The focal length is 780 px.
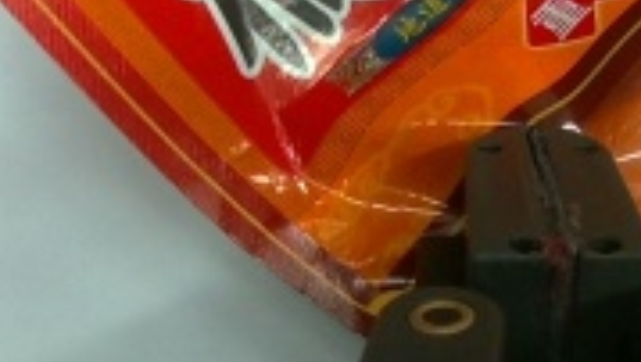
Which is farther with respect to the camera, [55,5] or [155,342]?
[155,342]

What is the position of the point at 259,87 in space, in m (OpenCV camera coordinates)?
(-0.007, -0.012, 0.101)

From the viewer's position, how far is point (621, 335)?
7.4 cm

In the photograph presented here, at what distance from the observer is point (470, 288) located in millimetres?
77

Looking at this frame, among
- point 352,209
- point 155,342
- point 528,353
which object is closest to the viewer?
point 528,353

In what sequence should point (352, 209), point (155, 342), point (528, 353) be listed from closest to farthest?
point (528, 353) → point (352, 209) → point (155, 342)

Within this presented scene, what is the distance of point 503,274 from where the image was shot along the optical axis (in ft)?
0.246

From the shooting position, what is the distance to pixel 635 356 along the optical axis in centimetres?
7.0

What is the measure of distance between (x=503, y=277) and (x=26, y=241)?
3.56 inches

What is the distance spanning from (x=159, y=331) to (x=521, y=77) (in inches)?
2.76

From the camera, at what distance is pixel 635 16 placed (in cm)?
10.2

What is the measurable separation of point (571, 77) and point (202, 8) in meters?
0.049

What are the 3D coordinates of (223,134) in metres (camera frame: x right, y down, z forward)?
(-0.011, -0.006, 0.101)

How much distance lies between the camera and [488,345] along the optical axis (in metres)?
0.066

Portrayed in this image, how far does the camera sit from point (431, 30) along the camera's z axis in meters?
0.102

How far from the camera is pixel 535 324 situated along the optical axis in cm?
7.6

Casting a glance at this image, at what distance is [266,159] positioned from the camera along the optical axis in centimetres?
10.0

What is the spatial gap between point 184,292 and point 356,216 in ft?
0.144

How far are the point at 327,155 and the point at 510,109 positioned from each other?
0.083 feet

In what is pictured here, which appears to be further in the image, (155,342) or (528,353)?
(155,342)

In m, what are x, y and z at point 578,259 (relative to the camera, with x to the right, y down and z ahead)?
(0.025, 0.008, 0.073)
